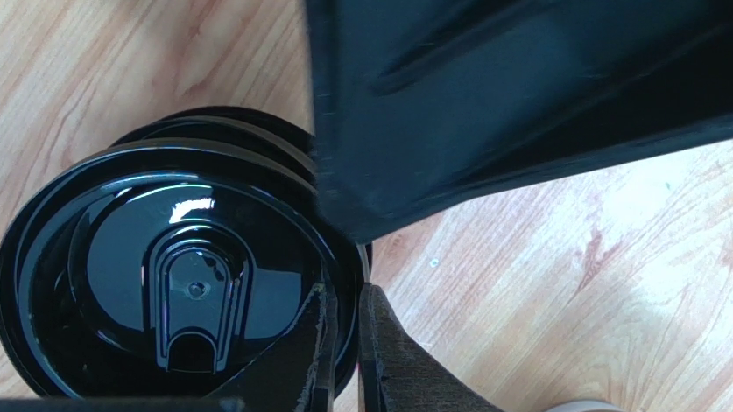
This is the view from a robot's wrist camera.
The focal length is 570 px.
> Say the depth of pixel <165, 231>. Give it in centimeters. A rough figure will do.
I'd say 14 cm.
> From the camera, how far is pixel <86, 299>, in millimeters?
Pixel <86, 299> sits about 147 mm away.
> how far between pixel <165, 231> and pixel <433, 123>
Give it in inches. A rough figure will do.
roughly 3 in
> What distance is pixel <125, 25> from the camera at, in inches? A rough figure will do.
The depth is 7 in.
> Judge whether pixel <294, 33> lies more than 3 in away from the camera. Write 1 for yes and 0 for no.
1
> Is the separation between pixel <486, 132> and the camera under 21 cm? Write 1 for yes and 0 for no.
1
